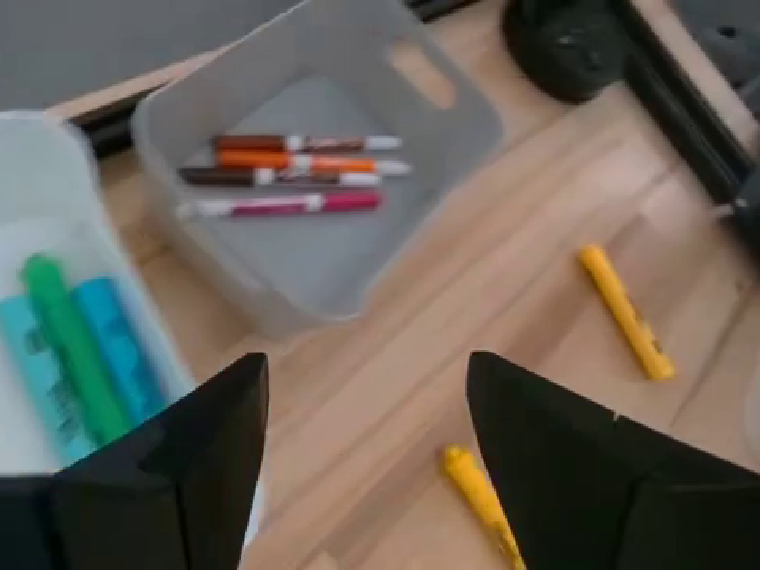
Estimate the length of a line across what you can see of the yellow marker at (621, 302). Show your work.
Physical span ≈ 11.9 cm
Edges: (588, 245), (664, 377)
Apparent span = √((664 − 588)² + (377 − 245)²) = 152 px
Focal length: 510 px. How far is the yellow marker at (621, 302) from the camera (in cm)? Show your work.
Distance from the camera = focal length × physical span / apparent span = 510 × 11.9 / 152 = 39.9 cm
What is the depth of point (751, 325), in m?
0.49
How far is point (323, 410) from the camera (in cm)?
30.2
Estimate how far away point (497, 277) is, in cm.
38.6
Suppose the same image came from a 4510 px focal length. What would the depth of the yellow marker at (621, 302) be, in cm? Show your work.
Distance from the camera = focal length × physical span / apparent span = 4510 × 11.9 / 152 = 353.1 cm
